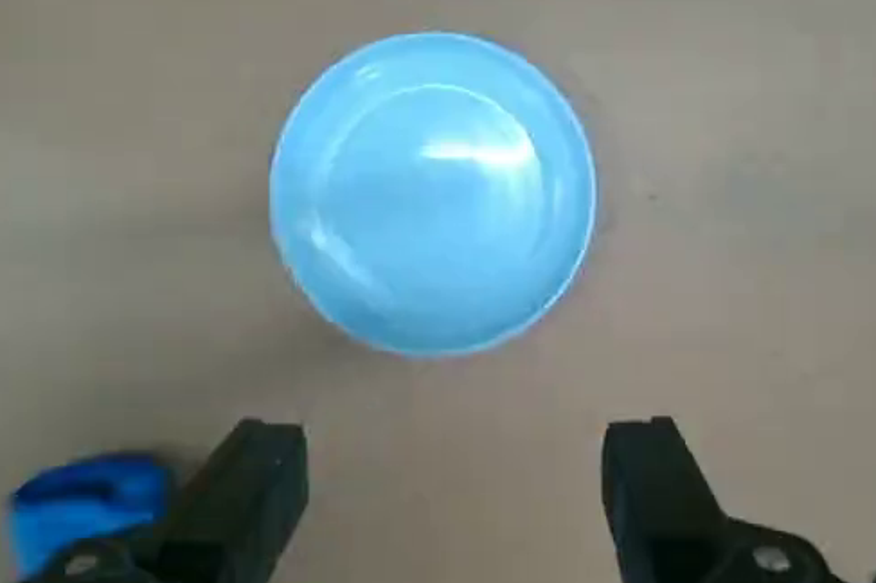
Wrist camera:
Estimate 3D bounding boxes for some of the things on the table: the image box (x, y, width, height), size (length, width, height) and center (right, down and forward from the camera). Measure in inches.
light blue plate: [270, 32, 325, 324]; [7.5, 7.5, 0.8]; [-0.1, -2.3, 16.9] in

